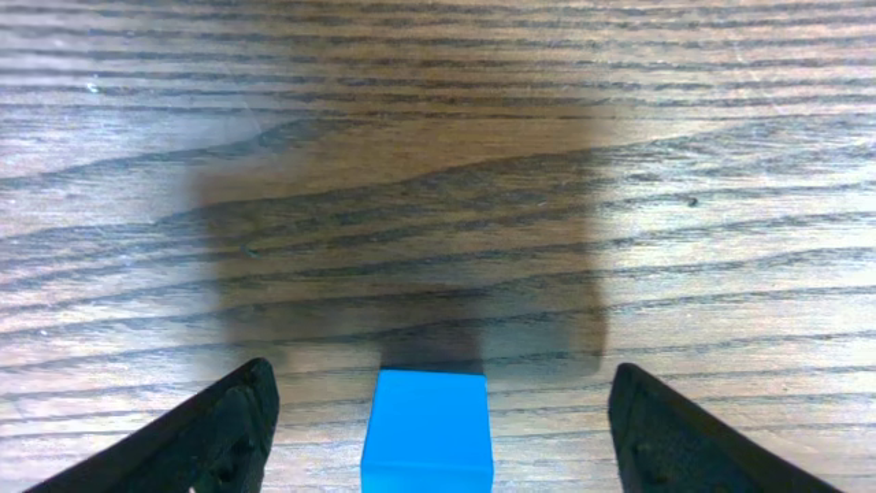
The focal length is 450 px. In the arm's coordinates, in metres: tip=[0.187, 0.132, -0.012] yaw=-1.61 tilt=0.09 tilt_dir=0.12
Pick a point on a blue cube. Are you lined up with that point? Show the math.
Blue cube: pixel (427, 437)
Where the gripper would land: (437, 388)
Error right in the picture ≈ -0.002 m
Error up in the picture ≈ -0.004 m
Picture right, in the arm's axes = (cos(yaw), sin(yaw)) = (cos(-1.61), sin(-1.61)) = (-0.039, -0.999)
Picture up, in the arm's axes = (-sin(yaw), cos(yaw)) = (0.999, -0.039)
Move = error right × picture right + error up × picture up = -0.002 × (-0.039, -0.999) + (-0.004) × (0.999, -0.039) = (-0.004, 0.002) m
Goal = tip + move = (0.187, 0.132) + (-0.004, 0.002) = (0.183, 0.134) m
Distance to move = √((-0.004)² + 0.002²) = 0.004 m
Lined up (within 0.02 m)? 0.004 < 0.02, so yes
